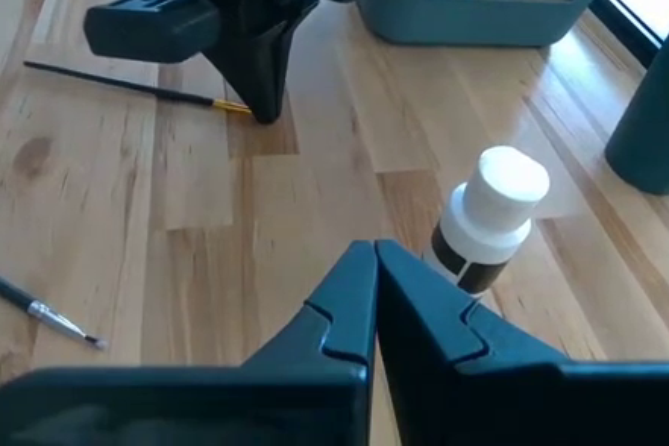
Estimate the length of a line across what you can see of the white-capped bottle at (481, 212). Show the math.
Physical size ≈ 3.3 cm
Edges: (452, 191), (523, 242)
Apparent size = sqrt((523 - 452)^2 + (242 - 191)^2) = 87 px
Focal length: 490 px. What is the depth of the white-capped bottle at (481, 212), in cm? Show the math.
Distance from the camera = focal length * physical size / apparent size = 490 * 3.3 / 87 = 18.6 cm
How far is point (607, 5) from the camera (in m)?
0.473
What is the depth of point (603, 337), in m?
0.252
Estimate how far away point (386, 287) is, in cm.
8.6
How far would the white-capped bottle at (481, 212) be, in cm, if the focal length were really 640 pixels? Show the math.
Distance from the camera = focal length * physical size / apparent size = 640 * 3.3 / 87 = 24.3 cm
